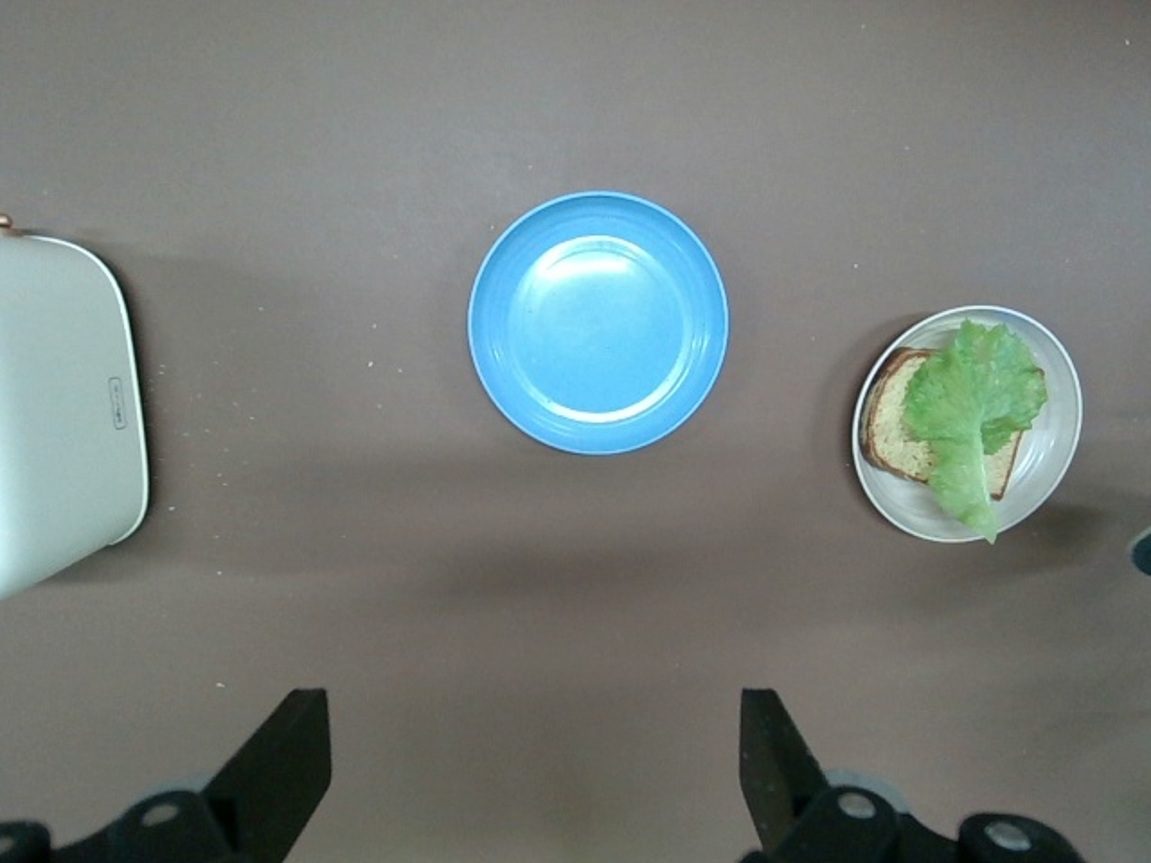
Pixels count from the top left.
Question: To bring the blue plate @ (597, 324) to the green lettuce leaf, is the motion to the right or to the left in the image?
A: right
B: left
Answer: A

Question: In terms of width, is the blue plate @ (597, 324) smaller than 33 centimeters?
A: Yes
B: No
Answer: A

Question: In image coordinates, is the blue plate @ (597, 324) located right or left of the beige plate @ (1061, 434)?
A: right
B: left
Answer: B

